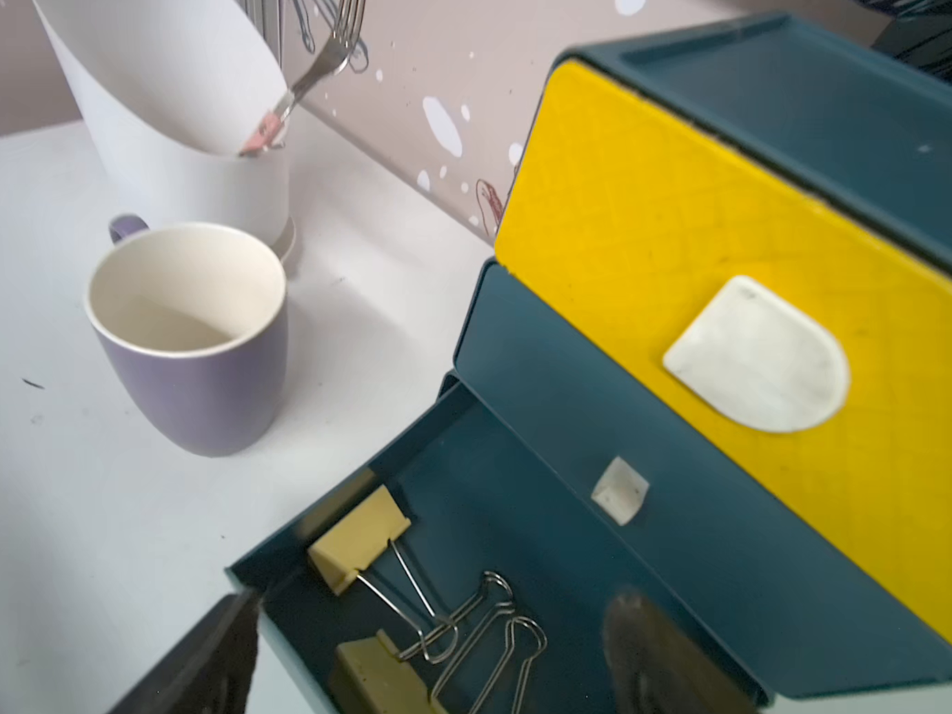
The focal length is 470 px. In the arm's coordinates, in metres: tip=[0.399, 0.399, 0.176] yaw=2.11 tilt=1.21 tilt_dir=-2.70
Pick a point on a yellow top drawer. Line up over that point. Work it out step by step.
Yellow top drawer: pixel (939, 480)
Where the gripper would land: (356, 709)
Error right in the image ~ 0.116 m
Error up in the image ~ 0.027 m
Image right, in the arm's axes = (cos(yaw), sin(yaw)) = (cos(2.11), sin(2.11)) = (-0.513, 0.858)
Image up, in the arm's axes = (-sin(yaw), cos(yaw)) = (-0.858, -0.513)
Move = error right * image right + error up * image up = 0.116 * (-0.513, 0.858) + 0.027 * (-0.858, -0.513) = (-0.083, 0.086) m
Goal = tip + move = (0.399, 0.399) + (-0.083, 0.086) = (0.316, 0.485) m
Length of the move = sqrt((-0.083)**2 + 0.086**2) = 0.120 m
Lined up before moving (within 0.02 m)? 0.120 >= 0.02, so no
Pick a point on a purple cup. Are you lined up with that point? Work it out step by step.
Purple cup: pixel (186, 287)
Where the gripper would land: (356, 709)
Error right in the image ~ -0.111 m
Error up in the image ~ 0.156 m
Image right, in the arm's axes = (cos(yaw), sin(yaw)) = (cos(2.11), sin(2.11)) = (-0.513, 0.858)
Image up, in the arm's axes = (-sin(yaw), cos(yaw)) = (-0.858, -0.513)
Move = error right * image right + error up * image up = -0.111 * (-0.513, 0.858) + 0.156 * (-0.858, -0.513) = (-0.077, -0.175) m
Goal = tip + move = (0.399, 0.399) + (-0.077, -0.175) = (0.322, 0.224) m
Length of the move = sqrt((-0.077)**2 + (-0.175)**2) = 0.191 m
Lined up (within 0.02 m)? 0.191 >= 0.02, so no
